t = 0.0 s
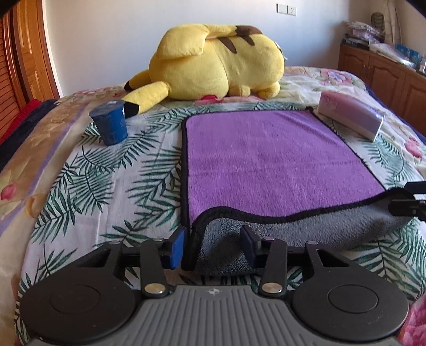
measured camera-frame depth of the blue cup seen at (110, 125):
0.286 m
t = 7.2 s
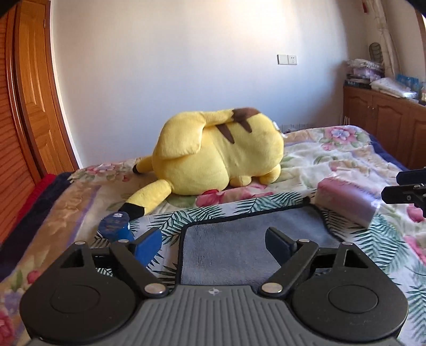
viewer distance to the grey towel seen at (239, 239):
0.353 m
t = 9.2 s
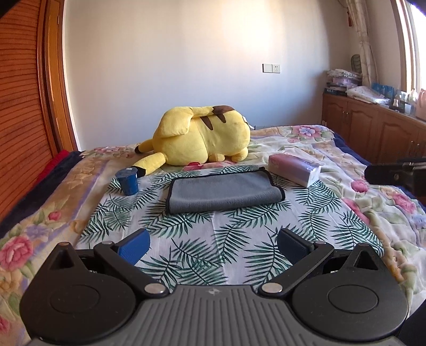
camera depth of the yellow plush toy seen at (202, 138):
0.726 m
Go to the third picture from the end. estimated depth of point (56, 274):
0.054 m
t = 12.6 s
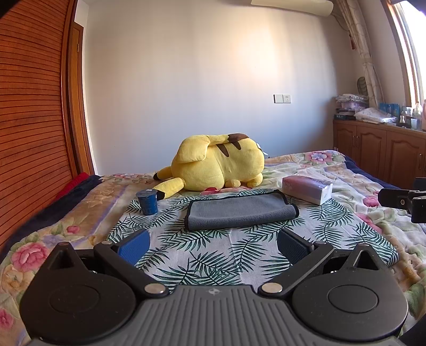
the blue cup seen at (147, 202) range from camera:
0.559 m
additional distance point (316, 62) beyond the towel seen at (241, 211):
0.973 m
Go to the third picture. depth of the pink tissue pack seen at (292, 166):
0.550 m
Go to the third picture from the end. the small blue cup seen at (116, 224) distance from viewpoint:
0.341 m
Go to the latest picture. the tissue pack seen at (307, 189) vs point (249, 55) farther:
point (249, 55)
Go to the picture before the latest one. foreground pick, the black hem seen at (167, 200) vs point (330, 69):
the black hem seen at (167, 200)
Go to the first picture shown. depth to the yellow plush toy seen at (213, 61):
0.434 m
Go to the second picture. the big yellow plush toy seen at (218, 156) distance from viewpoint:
0.523 m
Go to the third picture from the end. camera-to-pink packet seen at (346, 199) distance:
0.351 m
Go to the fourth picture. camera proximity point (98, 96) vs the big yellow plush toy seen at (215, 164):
the big yellow plush toy seen at (215, 164)
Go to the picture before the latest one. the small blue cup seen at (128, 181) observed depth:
0.518 m
